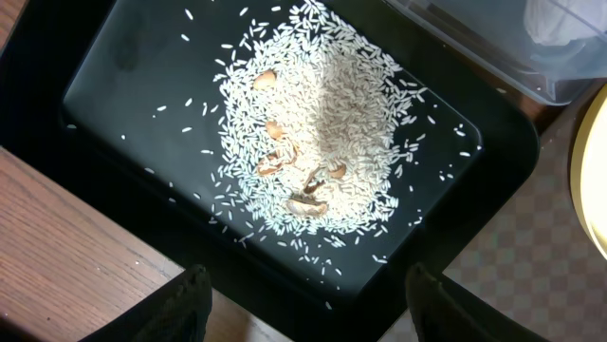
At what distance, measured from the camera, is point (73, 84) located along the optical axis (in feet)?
0.671

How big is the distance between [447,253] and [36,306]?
12.21 inches

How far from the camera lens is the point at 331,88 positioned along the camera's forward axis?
19.7 cm

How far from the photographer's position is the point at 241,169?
211 mm

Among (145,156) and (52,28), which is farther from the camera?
(145,156)

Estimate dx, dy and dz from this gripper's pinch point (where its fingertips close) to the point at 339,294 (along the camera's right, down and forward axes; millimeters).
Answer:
(25, 58, 133)

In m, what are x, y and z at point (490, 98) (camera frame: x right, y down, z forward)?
(0.102, -0.040, 0.168)

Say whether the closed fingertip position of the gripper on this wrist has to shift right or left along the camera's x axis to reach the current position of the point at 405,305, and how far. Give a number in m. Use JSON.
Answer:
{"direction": "right", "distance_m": 0.062}

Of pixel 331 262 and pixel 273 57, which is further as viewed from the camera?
pixel 331 262

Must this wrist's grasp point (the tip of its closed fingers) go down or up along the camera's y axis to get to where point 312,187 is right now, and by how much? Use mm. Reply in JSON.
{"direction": "up", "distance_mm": 23}

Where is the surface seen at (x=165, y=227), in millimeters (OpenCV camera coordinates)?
(-91, 36, 199)

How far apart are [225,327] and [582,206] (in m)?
0.264

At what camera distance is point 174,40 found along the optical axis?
0.197 metres

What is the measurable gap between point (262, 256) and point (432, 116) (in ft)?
0.500

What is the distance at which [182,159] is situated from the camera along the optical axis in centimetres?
21.2

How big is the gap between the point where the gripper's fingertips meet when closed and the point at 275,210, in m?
0.122

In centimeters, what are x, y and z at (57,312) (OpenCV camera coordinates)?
(-19.8, 11.1, 24.2)

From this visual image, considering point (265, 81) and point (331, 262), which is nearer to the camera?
point (265, 81)

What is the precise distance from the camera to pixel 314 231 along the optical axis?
0.715 ft

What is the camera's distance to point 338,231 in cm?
21.7

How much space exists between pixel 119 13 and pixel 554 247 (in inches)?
13.12

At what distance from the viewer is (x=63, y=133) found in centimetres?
20.7

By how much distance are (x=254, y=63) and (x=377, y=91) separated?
0.081 meters

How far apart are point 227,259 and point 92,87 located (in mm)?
147

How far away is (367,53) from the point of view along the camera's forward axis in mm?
193
